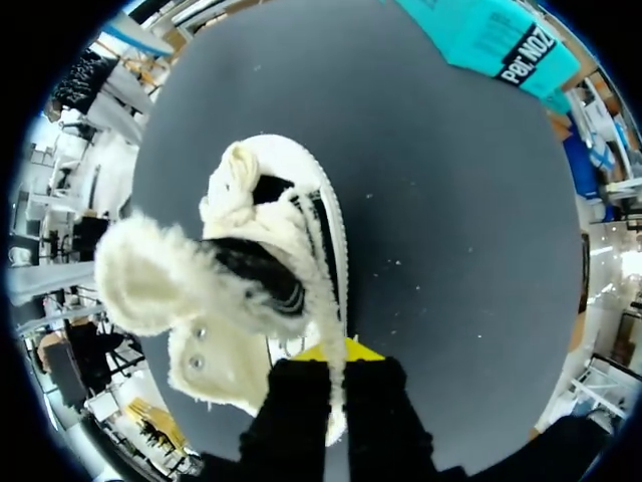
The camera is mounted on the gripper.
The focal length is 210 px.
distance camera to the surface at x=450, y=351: 16.9 centimeters
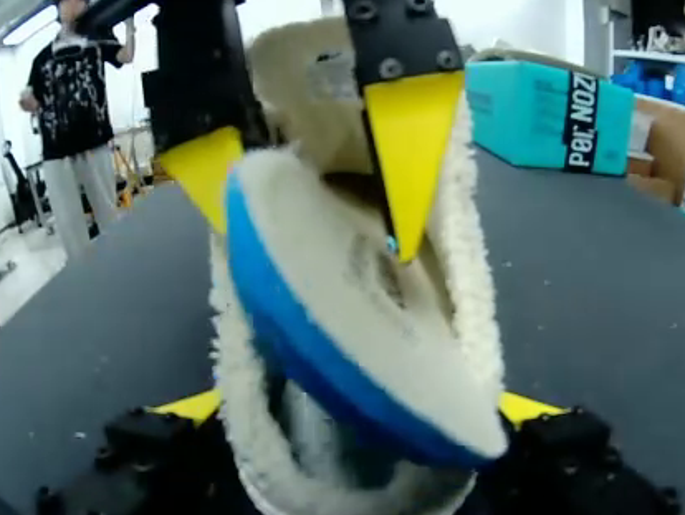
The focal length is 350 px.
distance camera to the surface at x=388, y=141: 6.7 centimeters
